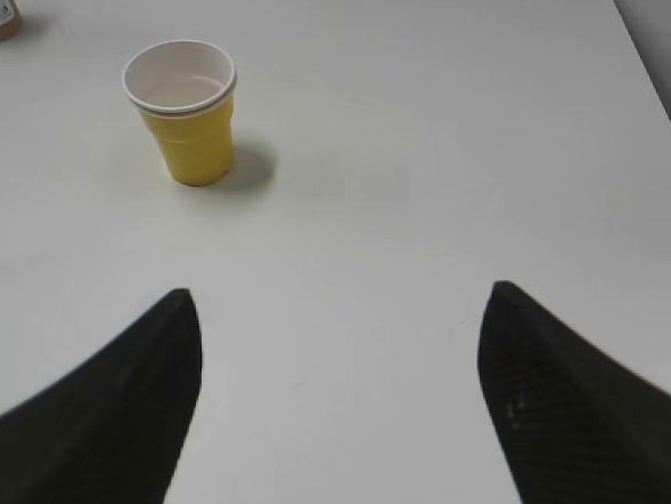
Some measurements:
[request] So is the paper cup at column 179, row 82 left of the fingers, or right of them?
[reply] left
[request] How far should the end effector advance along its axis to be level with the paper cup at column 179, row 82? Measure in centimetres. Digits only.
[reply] 31.0
